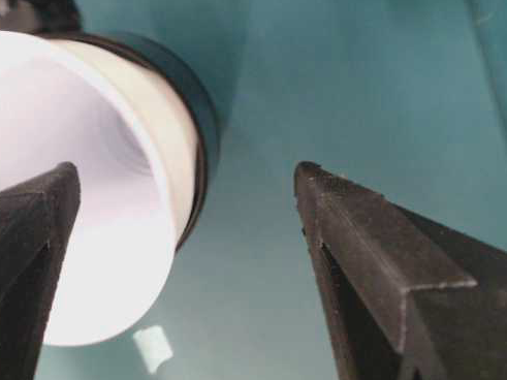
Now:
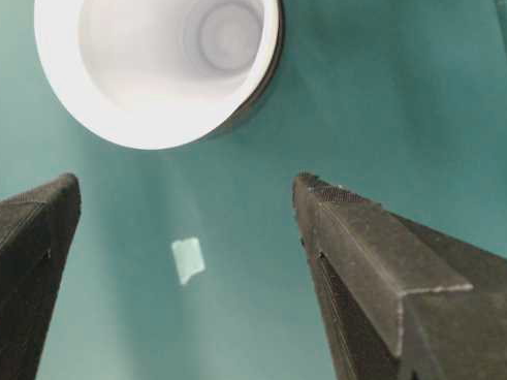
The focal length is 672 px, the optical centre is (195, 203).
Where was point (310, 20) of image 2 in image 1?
[251, 70]
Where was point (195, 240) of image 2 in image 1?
[159, 328]
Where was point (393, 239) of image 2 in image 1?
on the gripper
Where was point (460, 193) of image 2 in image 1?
hidden
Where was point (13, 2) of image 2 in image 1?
out of view
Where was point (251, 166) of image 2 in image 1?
[207, 244]
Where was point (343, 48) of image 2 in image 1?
[295, 98]
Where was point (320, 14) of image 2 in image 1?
[263, 62]
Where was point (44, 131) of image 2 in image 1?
out of view
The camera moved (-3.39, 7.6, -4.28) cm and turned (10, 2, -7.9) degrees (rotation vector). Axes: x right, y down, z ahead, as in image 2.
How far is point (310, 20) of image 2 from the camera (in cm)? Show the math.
Match in image 1: (251, 70)
Lens distortion: small
Without the rotation = (251, 70) rotated by (-10, -2, 7.9) degrees = (236, 196)
Parallax in y = 196 - 20 = 176 px
Pixels from centre = 196 - 203 = -7 px
Depth = (focal length × move down - pixels from centre × move ahead) / parallax = (672 × 7.6 - (-7) × (-4.28)) / 176 = (5107.2 - 29.96) / 176 = 5077.24 / 176 = 28.8 cm
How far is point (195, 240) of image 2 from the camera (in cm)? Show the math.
Match in image 1: (159, 328)
Lens distortion: small
Without the rotation = (159, 328) rotated by (-10, -2, 7.9) degrees = (107, 447)
Parallax in y = 447 - 240 = 207 px
Pixels from centre = 447 - 203 = 244 px
Depth = (focal length × move down - pixels from centre × move ahead) / parallax = (672 × 7.6 - 244 × (-4.28)) / 207 = (5107.2 - (-1044.32)) / 207 = 6151.52 / 207 = 29.7 cm
